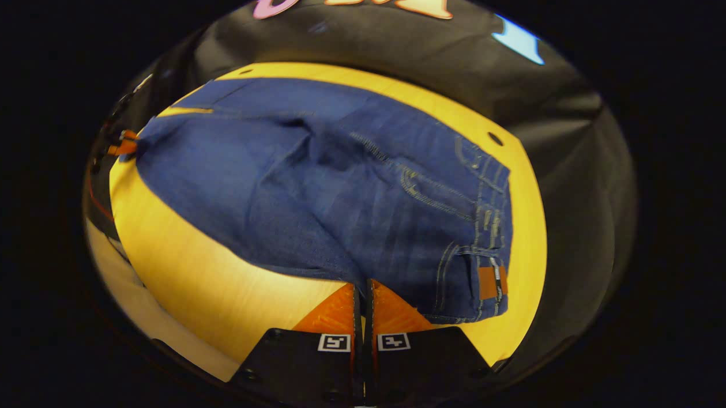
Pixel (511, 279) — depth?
168 millimetres.
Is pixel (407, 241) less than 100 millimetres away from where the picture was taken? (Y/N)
N.
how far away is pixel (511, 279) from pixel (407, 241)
174 millimetres.
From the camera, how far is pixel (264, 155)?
188 millimetres.
